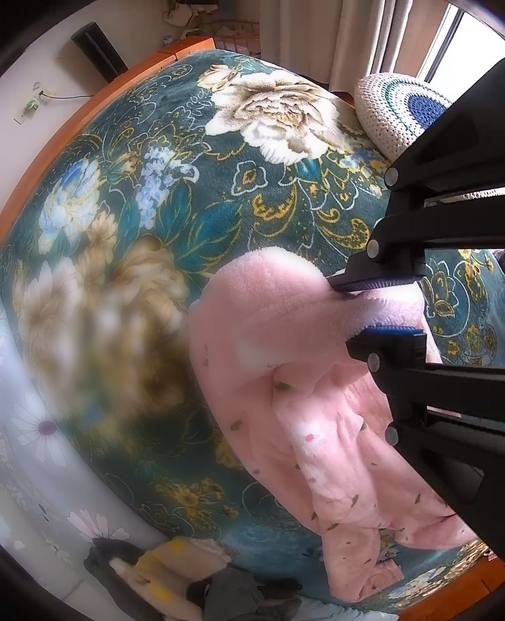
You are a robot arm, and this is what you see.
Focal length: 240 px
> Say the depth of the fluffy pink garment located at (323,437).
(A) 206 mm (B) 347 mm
A
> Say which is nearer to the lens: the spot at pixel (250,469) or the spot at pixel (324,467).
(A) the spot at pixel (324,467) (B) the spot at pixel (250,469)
A
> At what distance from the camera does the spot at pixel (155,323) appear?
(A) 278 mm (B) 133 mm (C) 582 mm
A
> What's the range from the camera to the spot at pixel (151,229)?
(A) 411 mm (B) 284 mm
B
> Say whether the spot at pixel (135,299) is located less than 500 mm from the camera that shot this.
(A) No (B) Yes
B
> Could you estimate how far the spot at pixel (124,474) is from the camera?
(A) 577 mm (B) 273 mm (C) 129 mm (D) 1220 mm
B
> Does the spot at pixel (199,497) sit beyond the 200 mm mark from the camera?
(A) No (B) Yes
B
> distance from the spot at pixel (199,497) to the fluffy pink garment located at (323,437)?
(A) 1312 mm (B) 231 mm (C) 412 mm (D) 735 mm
B
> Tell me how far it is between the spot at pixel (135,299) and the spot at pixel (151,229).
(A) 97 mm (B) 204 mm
A
